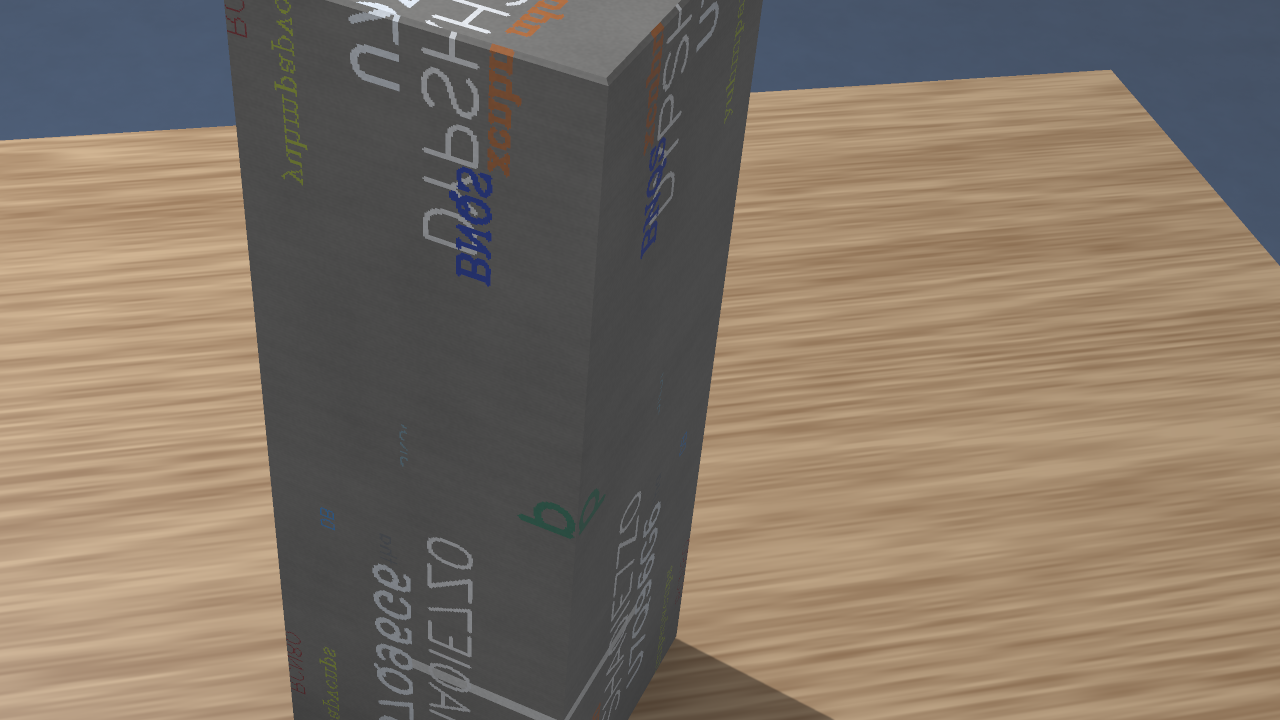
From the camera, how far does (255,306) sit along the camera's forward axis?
0.32 meters

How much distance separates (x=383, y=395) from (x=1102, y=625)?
23.1 centimetres

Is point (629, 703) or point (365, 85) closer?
point (365, 85)

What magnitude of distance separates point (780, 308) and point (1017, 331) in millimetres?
79

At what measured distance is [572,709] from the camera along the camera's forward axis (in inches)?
14.16

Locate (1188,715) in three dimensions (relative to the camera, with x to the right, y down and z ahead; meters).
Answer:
(0.143, 0.093, 0.431)

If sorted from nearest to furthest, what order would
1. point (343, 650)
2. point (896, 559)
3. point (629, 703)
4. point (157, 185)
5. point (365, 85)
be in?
point (365, 85) < point (343, 650) < point (629, 703) < point (896, 559) < point (157, 185)

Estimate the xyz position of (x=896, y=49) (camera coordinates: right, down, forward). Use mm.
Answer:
(316, -382, 2038)

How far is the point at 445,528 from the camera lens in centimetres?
33.4

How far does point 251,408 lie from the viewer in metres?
0.49

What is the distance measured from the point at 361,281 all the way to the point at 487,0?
6.1cm

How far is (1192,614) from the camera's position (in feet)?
1.50

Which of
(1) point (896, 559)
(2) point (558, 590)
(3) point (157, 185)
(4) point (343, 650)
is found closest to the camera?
(2) point (558, 590)

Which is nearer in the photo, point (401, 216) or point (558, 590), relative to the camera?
point (401, 216)

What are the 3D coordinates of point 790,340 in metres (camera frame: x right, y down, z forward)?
(0.049, -0.006, 0.536)

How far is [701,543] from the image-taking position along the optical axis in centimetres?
46.5

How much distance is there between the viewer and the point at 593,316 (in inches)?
11.18

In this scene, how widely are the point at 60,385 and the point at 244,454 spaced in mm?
64

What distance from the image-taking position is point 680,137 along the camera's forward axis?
0.30 meters

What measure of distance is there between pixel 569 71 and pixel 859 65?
179.5cm

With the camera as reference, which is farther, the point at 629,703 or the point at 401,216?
the point at 629,703

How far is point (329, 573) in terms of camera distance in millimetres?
360

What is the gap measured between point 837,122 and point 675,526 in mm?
287
